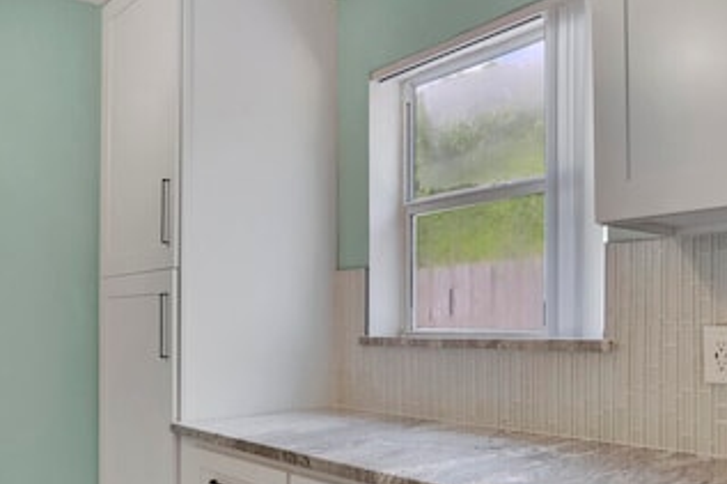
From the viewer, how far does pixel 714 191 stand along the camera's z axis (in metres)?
1.25

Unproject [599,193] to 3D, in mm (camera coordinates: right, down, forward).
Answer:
(467, -91, 1418)

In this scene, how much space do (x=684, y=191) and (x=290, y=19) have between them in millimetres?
1651

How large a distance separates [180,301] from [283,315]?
0.37m

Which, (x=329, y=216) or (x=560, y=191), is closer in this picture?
(x=560, y=191)

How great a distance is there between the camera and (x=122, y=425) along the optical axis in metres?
2.45

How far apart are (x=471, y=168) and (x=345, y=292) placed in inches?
24.7

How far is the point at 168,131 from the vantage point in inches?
90.8

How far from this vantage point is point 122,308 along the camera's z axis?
249 cm

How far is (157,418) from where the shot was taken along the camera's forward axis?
225 centimetres

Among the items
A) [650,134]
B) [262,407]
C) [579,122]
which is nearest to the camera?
[650,134]

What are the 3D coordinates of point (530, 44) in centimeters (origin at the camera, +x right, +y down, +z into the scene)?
(49, -57, 214)

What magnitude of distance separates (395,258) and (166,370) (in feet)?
2.82

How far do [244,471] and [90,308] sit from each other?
3.71 ft

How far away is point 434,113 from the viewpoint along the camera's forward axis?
97.6 inches

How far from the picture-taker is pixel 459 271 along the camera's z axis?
2316 mm

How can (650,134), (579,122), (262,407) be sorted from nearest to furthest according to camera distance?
(650,134)
(579,122)
(262,407)

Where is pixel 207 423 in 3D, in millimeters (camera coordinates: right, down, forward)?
(-477, 558, 2139)

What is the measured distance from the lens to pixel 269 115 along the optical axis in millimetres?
2457

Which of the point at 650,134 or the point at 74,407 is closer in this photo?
the point at 650,134

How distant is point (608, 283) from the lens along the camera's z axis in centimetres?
173

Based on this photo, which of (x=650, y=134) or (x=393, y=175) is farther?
(x=393, y=175)

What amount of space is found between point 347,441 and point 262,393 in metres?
0.66
